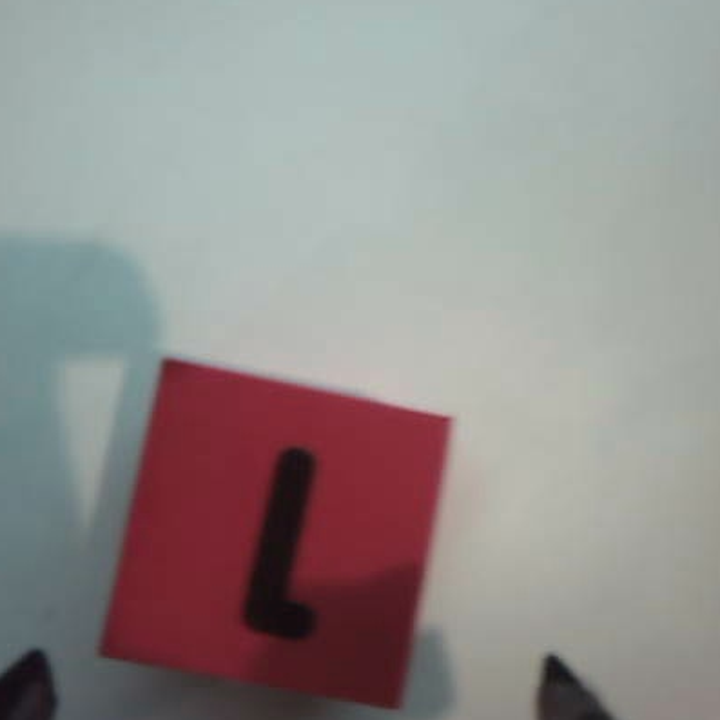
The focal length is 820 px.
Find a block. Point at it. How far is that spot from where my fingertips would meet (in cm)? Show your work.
Where the fingertips would meet: at (290, 685), depth: about 9.5 cm
Block: at (285, 508), depth: about 13.9 cm
Forward = object depth - fingertip depth = 13.9 - 9.5 = 4.4 cm
Right of the fingertips: about -0.5 cm
Down from the fingertips: about -1.2 cm
Distance = sqrt(forward^2 + right^2 + down^2) = sqrt(4.4^2 + (-0.5)^2 + (-1.2)^2) = 4.6 cm
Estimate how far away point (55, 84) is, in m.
0.191
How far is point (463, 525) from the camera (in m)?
0.193
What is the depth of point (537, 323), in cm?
19.8
